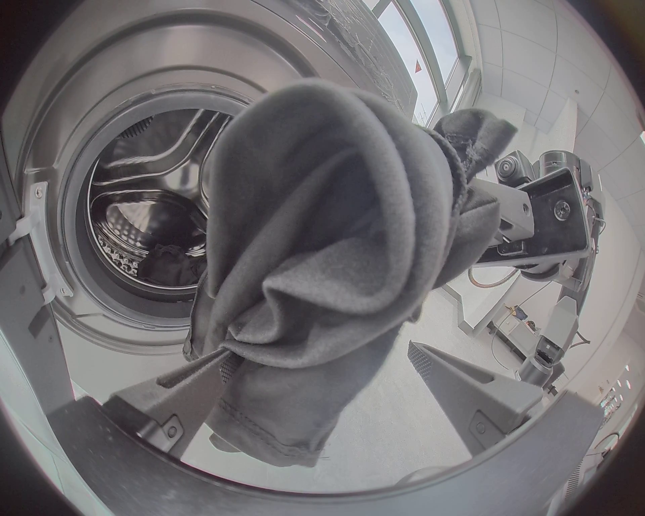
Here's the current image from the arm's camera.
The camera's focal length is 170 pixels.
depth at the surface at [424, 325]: 116.5cm
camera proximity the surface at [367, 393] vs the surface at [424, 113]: the surface at [367, 393]
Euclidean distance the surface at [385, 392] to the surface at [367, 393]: 9.5cm
